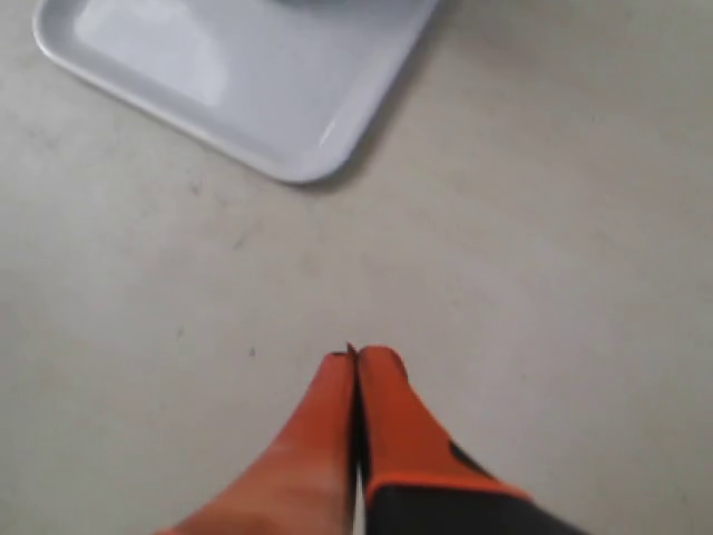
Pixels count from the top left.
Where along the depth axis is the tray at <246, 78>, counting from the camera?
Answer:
Roughly 0.303 m from the viewpoint.
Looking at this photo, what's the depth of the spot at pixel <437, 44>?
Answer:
Close to 0.297 m.
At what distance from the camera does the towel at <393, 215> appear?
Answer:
This photo doesn't show any towel.
